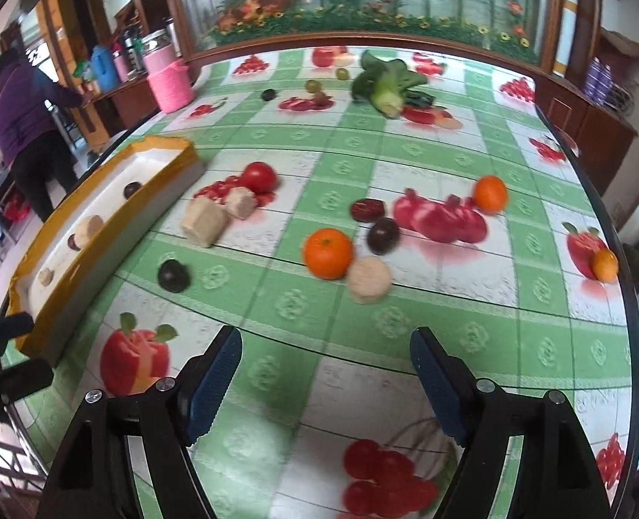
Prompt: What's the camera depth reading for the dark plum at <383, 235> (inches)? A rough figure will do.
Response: About 7 inches

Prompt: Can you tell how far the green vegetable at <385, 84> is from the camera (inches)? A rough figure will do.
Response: About 12 inches

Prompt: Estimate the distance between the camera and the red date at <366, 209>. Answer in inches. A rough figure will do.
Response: About 8 inches

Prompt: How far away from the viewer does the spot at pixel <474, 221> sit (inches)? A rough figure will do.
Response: About 8 inches

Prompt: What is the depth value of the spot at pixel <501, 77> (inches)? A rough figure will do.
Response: About 14 inches

